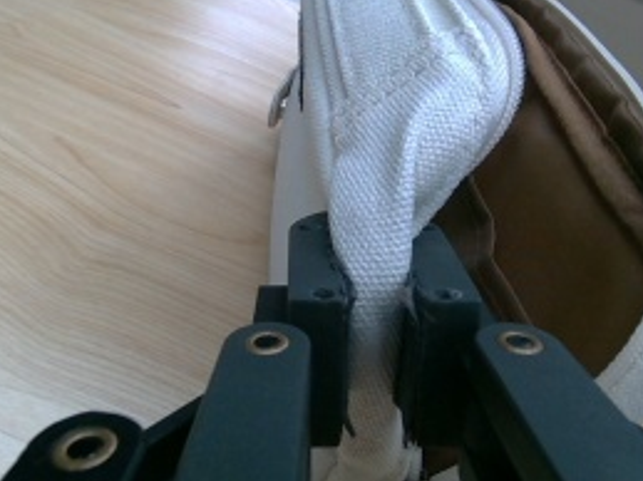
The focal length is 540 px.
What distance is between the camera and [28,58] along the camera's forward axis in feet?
0.85

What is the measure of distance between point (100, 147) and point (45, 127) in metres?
0.03

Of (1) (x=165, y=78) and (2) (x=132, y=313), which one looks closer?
(2) (x=132, y=313)

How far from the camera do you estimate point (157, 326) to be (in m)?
0.18

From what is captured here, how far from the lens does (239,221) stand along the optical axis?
222mm

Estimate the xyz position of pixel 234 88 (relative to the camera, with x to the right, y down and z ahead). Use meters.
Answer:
(-0.048, -0.084, 0.294)

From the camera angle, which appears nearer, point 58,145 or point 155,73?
point 58,145

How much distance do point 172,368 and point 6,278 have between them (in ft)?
0.20

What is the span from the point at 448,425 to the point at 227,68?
272 millimetres

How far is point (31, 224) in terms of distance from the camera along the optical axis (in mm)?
190

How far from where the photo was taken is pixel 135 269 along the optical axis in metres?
0.19

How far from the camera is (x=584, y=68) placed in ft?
0.41

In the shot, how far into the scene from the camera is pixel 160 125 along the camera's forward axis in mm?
251

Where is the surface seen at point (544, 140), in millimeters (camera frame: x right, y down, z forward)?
(55, -25, 133)

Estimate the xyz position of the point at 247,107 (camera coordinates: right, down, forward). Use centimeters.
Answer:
(-3.9, -7.0, 28.3)

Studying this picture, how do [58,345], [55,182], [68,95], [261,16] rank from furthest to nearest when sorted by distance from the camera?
[261,16] → [68,95] → [55,182] → [58,345]

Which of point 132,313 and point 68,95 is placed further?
point 68,95

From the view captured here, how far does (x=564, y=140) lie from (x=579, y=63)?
22 millimetres

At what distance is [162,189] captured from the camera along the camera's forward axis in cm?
22.2

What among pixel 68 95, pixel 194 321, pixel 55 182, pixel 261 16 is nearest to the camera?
pixel 194 321

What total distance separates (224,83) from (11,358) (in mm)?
189

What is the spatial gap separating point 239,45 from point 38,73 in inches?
4.80

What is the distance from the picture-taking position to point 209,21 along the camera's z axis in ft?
1.13
